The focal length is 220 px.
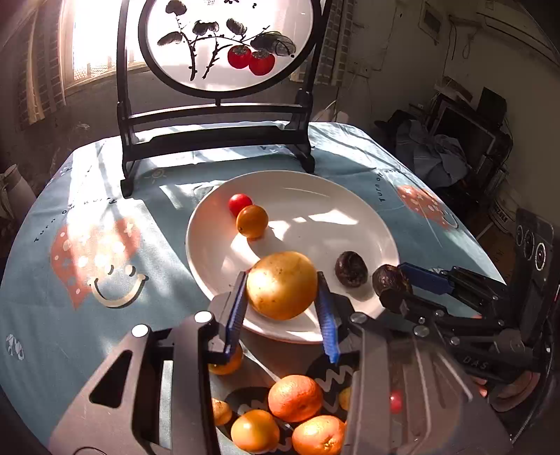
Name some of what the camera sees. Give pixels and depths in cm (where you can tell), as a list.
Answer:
- small orange fruit [252, 221]: 24.3 cm
- white plate [332, 210]: 32.4 cm
- dark fruit [350, 268]: 22.3 cm
- yellow-orange fruit [281, 284]: 10.1 cm
- black-framed round painted screen [217, 46]: 25.0 cm
- blue tablecloth [87, 245]

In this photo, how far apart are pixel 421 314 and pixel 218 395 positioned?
0.175 meters

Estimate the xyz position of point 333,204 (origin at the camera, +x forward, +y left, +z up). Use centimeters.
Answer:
(32.8, -8.4, 2.7)

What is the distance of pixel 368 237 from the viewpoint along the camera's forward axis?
288mm

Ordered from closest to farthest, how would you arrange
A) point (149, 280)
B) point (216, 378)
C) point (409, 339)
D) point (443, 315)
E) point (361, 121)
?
point (409, 339), point (443, 315), point (216, 378), point (149, 280), point (361, 121)

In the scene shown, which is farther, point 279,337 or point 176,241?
point 176,241

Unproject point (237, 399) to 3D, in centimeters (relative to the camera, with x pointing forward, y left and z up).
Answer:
(13.6, 3.7, -15.4)

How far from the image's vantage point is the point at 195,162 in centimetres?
37.5

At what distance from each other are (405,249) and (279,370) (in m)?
0.244

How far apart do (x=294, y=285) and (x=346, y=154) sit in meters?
0.447

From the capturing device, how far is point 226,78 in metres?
0.296

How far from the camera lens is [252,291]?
10.4 centimetres

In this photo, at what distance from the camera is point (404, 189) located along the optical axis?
400mm

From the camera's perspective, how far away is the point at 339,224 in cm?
30.7

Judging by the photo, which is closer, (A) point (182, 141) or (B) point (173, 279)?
(B) point (173, 279)

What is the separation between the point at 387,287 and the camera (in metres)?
0.144

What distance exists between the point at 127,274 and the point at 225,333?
0.199 m

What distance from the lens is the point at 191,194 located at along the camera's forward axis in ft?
0.975
